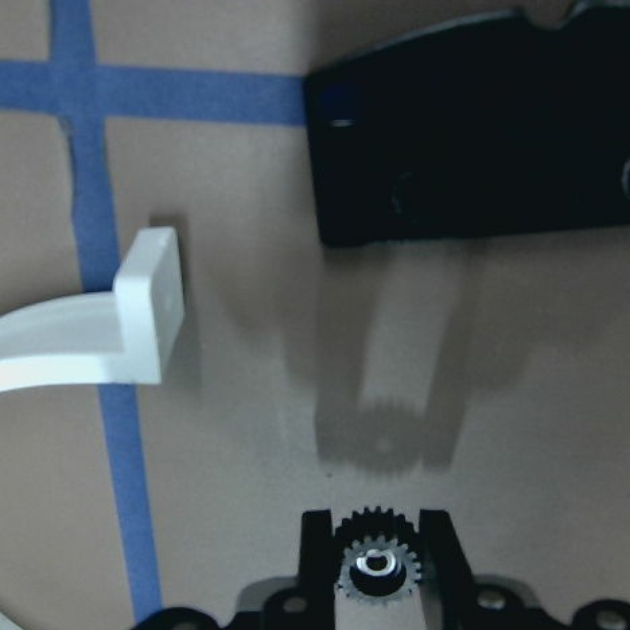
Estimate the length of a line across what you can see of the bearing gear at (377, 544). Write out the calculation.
Actual span ~ 2.3 cm
Endpoints: (376, 507), (379, 603)
Apparent span = sqrt((379 - 376)**2 + (603 - 507)**2) = 96 px
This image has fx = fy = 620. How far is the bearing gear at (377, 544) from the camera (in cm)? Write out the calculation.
Distance = focal length * actual span / apparent span = 620 * 2.3 / 96 = 14.9 cm
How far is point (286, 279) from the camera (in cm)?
14.6
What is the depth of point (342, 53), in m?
0.122
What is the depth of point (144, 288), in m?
0.119
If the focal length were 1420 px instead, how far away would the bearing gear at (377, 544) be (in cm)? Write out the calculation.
Distance = focal length * actual span / apparent span = 1420 * 2.3 / 96 = 34.0 cm
